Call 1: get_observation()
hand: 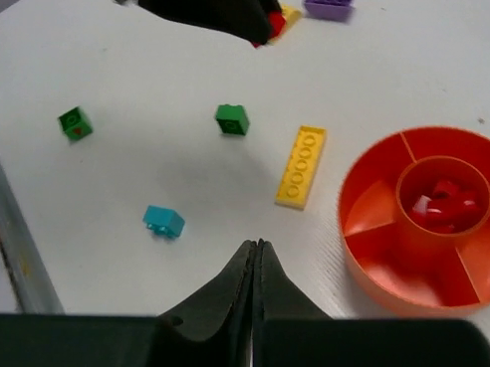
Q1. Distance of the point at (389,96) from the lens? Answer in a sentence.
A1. The depth is 44.8 centimetres.

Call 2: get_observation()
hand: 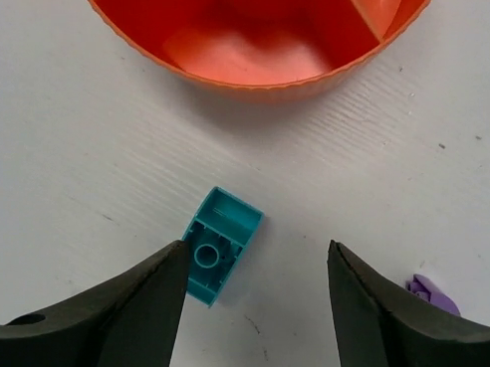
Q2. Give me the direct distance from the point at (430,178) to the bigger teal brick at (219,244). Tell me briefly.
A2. About 13.2 centimetres apart.

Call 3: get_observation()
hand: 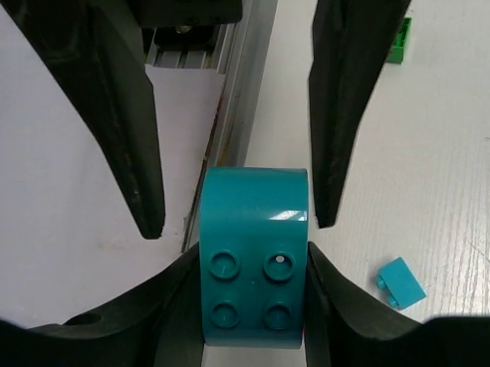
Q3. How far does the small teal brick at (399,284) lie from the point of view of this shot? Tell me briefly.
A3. Maybe 25.7 centimetres.

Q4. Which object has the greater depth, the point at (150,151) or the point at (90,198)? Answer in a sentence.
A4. The point at (90,198) is further.

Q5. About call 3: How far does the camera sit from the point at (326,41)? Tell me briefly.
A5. Looks like 10.5 centimetres.

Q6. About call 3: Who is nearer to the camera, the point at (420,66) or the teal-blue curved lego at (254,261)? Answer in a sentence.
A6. The closer one is the teal-blue curved lego at (254,261).

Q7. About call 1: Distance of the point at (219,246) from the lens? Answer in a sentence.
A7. That's 41.5 centimetres.

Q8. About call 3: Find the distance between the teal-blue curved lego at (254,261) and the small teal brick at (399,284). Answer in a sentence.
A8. My estimate is 18.3 centimetres.

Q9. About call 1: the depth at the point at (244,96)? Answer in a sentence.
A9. The depth is 50.4 centimetres.

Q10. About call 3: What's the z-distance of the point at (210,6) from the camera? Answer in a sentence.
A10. I'd estimate 14.1 centimetres.

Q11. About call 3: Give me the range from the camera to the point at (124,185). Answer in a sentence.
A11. The depth is 11.9 centimetres.

